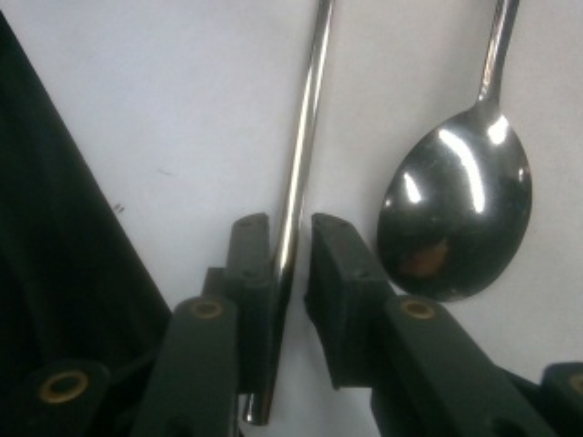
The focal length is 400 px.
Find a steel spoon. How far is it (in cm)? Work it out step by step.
Pixel: (458, 201)
Edges: (434, 129), (531, 188)
Apparent span = √((531 - 434)² + (188 - 129)²) = 114 px
Actual span ≈ 2.8 cm
Depth = focal length · actual span / apparent span = 400 · 2.8 / 114 = 9.8 cm
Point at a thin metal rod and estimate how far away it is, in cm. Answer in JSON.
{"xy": [259, 412], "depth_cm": 9.0}
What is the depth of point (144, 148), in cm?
12.1
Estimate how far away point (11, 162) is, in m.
0.166
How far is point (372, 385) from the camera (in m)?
0.072
